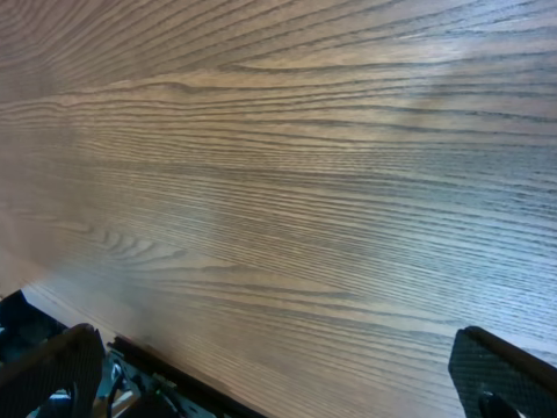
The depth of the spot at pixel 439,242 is 8.5in.
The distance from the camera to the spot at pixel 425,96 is 7.4in.
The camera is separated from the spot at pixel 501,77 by 6.6in.
